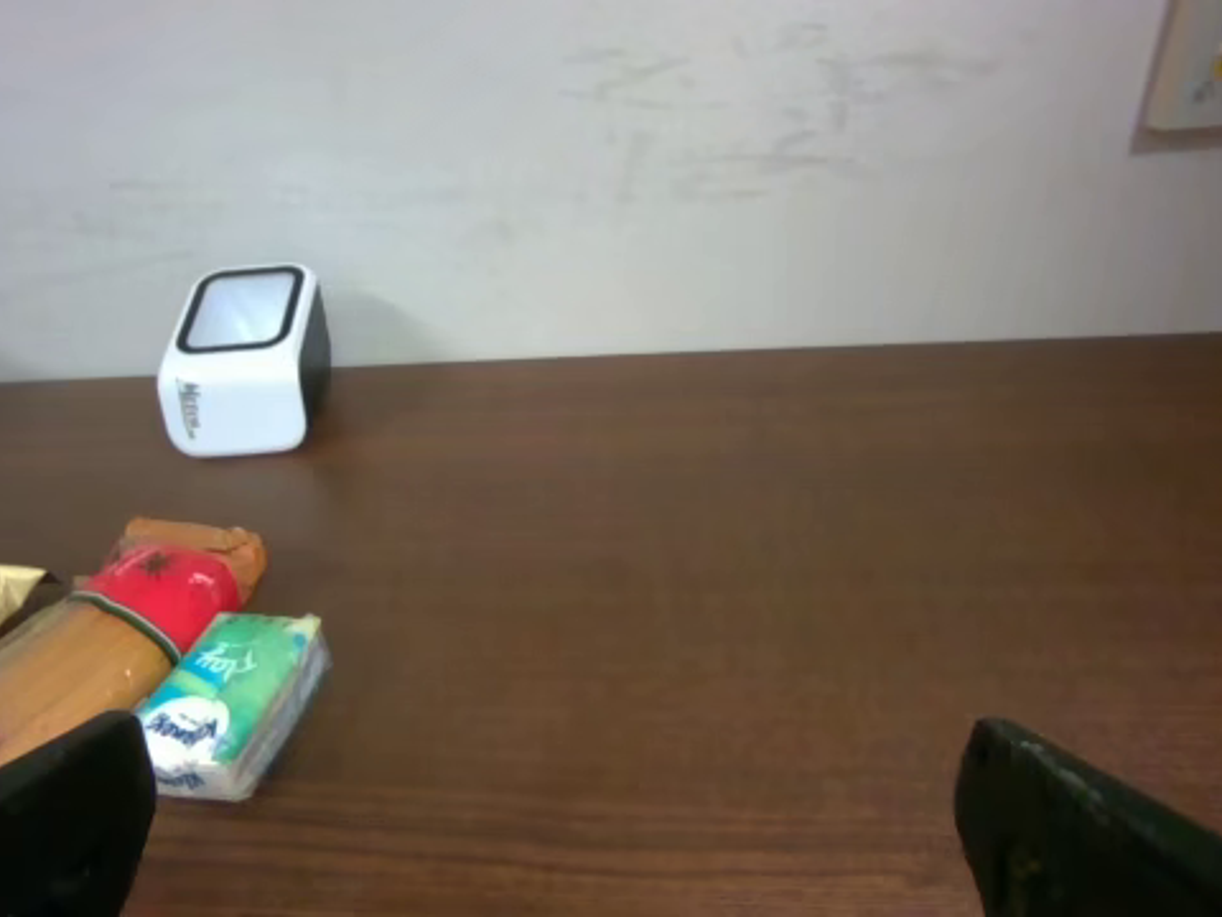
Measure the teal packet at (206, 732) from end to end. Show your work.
Actual size ~ 7.4 cm
Edges: (167, 794), (279, 621)
Size in the image = sqrt((279 - 167)**2 + (794 - 621)**2) = 206 px
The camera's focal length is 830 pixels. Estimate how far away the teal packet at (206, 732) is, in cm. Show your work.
Distance = focal length * actual size / size in the image = 830 * 7.4 / 206 = 29.8 cm
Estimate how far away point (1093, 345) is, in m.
0.588
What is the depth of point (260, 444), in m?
0.531
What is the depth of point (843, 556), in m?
0.399
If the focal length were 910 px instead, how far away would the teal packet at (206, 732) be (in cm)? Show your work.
Distance = focal length * actual size / size in the image = 910 * 7.4 / 206 = 32.7 cm
